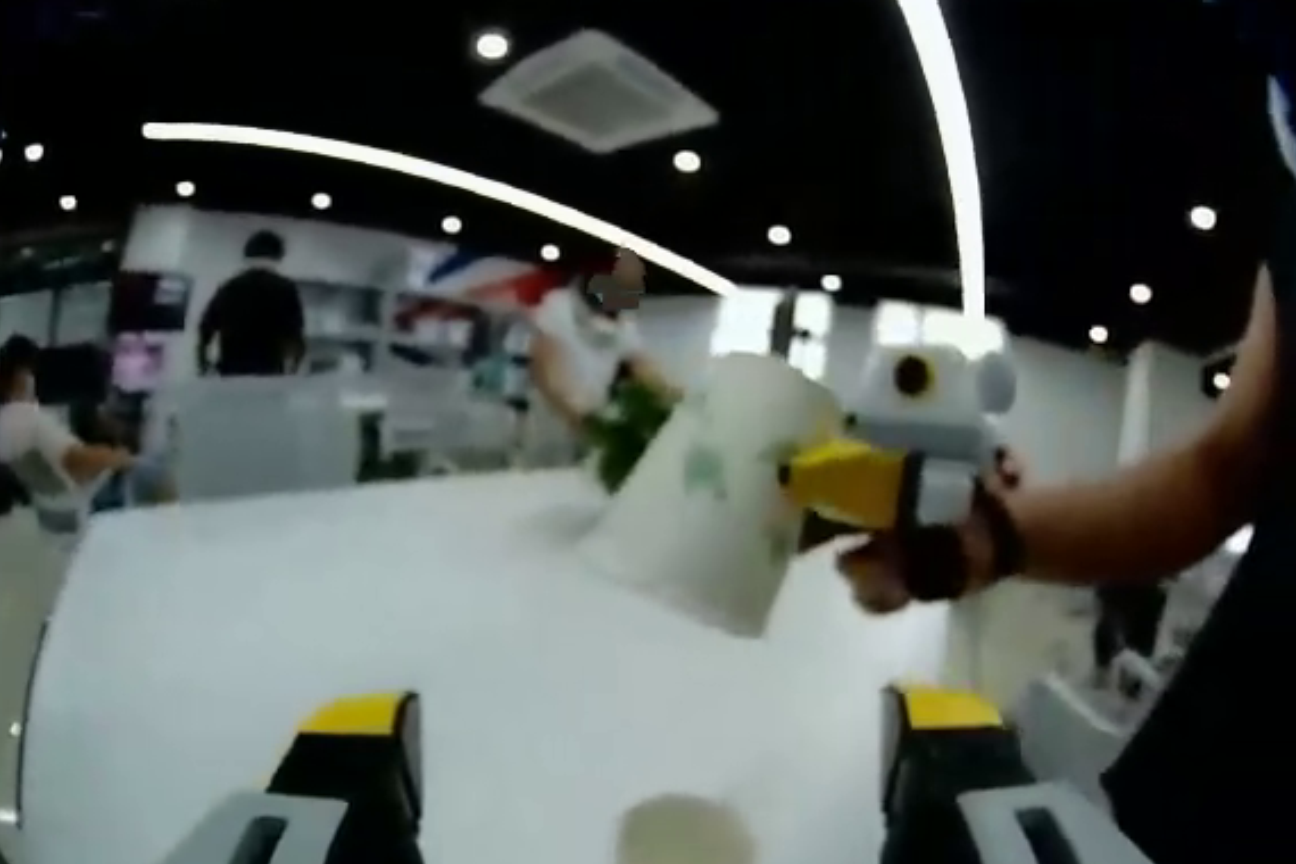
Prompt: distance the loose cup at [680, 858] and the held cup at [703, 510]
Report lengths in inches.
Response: 6.9 in.

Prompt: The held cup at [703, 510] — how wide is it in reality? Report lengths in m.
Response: 0.054 m.

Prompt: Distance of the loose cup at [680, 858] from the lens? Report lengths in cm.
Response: 18.1 cm.

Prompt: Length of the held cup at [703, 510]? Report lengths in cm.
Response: 8.3 cm.

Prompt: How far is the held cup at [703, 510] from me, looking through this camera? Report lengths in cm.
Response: 14.0 cm.

